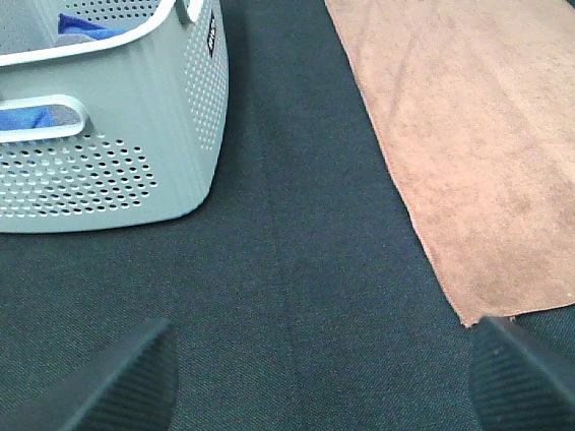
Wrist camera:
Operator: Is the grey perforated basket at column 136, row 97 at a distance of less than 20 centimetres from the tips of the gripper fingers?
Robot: No.
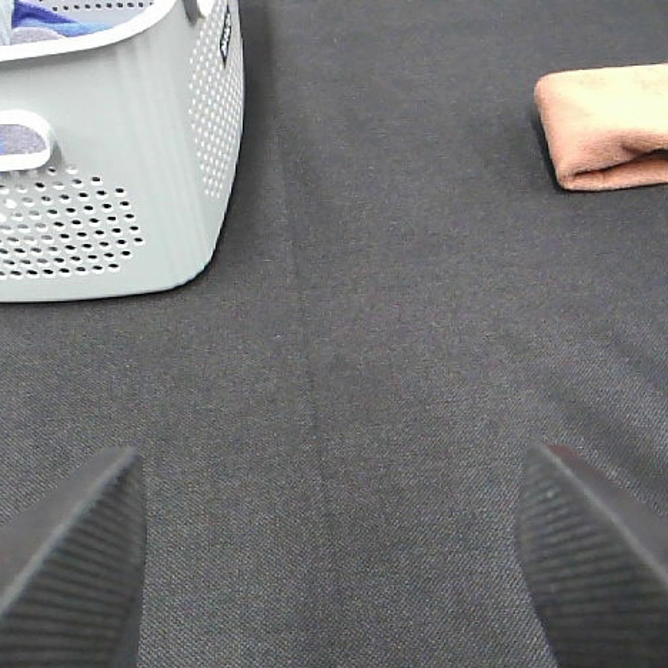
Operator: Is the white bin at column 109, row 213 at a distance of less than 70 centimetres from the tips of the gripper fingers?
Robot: Yes.
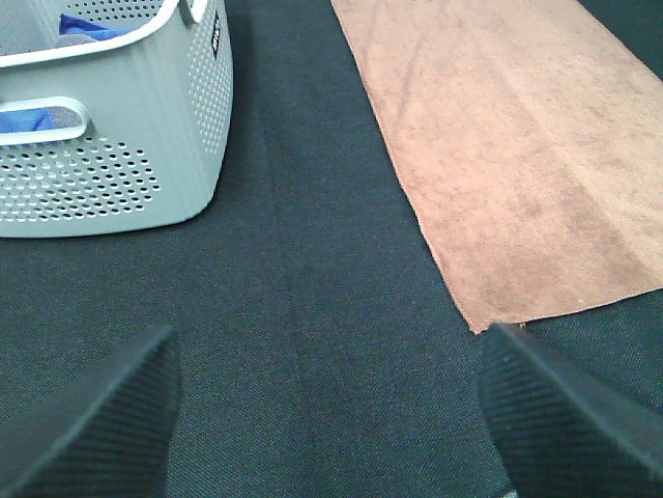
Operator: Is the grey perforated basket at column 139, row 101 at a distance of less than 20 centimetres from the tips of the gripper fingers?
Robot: No.
